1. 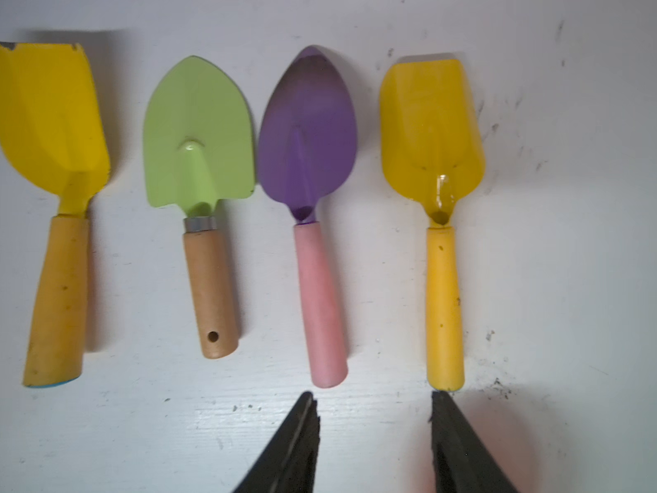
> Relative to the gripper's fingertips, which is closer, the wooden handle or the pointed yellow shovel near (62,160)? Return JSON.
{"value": "wooden handle"}
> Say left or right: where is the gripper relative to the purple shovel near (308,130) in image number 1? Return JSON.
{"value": "right"}
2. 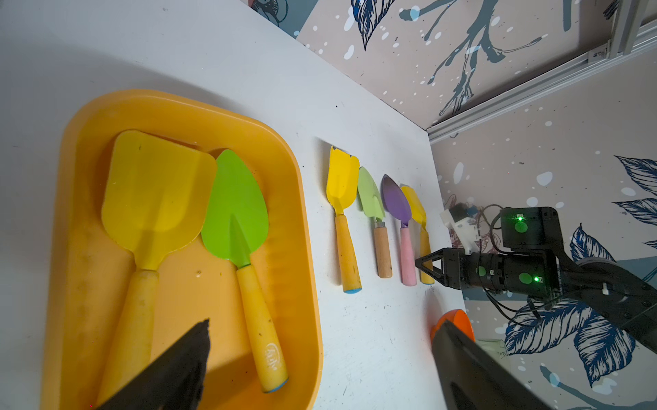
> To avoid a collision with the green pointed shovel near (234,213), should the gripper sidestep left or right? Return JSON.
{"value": "right"}
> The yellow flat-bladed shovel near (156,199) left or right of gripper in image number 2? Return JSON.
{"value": "left"}
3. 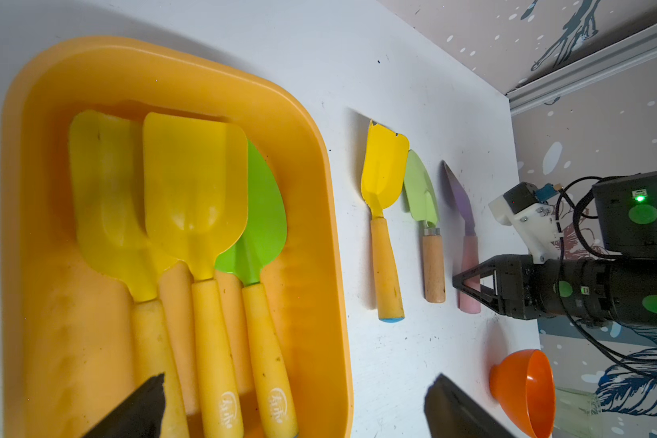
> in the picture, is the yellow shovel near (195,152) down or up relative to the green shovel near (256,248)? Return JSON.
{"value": "up"}
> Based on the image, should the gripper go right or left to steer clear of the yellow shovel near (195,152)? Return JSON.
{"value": "right"}
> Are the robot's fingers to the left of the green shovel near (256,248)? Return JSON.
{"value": false}
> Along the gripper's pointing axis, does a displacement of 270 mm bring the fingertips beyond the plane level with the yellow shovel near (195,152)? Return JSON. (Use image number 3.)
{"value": true}
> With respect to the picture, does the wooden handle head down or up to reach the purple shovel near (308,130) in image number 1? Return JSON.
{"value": "up"}
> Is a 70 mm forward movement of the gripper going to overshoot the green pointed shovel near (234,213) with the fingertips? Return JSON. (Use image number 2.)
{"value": false}
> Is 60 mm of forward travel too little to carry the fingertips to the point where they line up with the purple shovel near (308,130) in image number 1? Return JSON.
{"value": true}
